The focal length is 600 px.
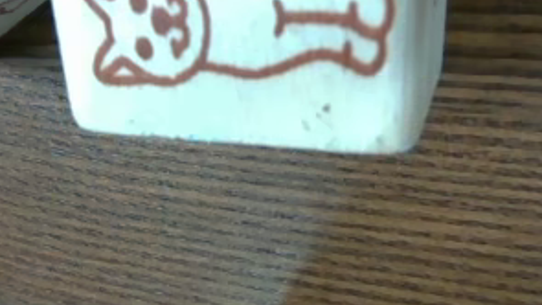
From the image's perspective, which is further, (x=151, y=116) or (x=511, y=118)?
(x=511, y=118)

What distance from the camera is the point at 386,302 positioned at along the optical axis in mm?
86

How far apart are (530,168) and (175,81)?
0.047 metres

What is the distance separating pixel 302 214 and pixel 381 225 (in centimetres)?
1.1

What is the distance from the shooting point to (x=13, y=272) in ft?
0.355

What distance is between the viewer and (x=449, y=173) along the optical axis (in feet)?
0.251

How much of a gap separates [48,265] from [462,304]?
7.0cm

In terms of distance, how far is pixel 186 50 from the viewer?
1.85 inches

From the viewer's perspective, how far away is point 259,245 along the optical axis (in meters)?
0.089

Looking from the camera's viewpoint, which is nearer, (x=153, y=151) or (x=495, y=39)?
(x=495, y=39)

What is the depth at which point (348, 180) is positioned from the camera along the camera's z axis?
3.19 inches

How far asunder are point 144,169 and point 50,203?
2.0 centimetres

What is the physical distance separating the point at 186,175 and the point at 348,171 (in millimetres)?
25

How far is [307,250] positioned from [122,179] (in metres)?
0.031

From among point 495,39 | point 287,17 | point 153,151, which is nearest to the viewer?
point 287,17

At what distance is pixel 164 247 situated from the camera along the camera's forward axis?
9.5cm

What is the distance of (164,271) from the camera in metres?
0.097

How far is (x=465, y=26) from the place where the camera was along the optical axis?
0.228 ft

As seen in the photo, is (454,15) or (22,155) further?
(22,155)

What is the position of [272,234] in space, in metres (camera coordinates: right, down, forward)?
(0.000, 0.012, 0.088)

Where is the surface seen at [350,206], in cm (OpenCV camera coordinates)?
(1.1, 0.8, 8.2)

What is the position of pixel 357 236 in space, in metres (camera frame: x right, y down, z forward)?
(0.012, 0.012, 0.084)

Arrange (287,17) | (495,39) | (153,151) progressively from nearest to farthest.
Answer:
(287,17)
(495,39)
(153,151)
